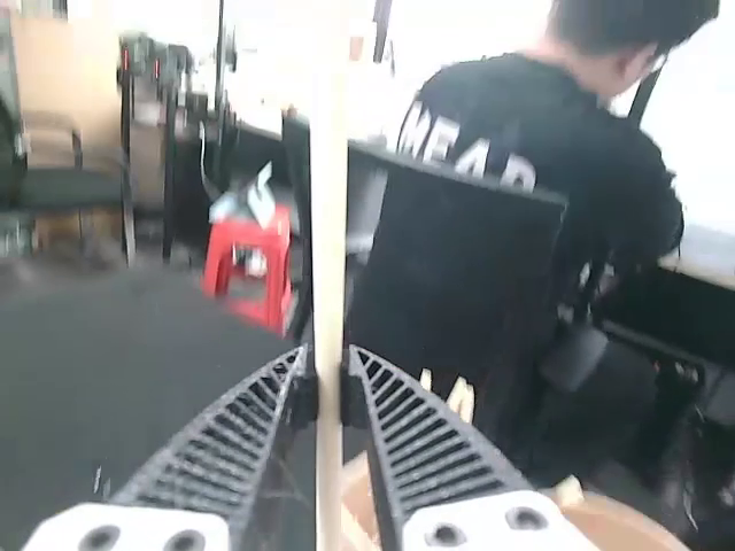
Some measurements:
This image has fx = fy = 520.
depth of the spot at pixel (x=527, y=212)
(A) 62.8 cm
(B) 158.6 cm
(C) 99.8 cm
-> A
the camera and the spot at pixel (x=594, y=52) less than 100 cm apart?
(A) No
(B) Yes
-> B
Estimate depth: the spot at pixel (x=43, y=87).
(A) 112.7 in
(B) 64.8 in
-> B
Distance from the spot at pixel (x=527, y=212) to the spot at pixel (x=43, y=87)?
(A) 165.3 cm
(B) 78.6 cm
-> A
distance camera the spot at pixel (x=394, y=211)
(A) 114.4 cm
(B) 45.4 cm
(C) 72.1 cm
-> C
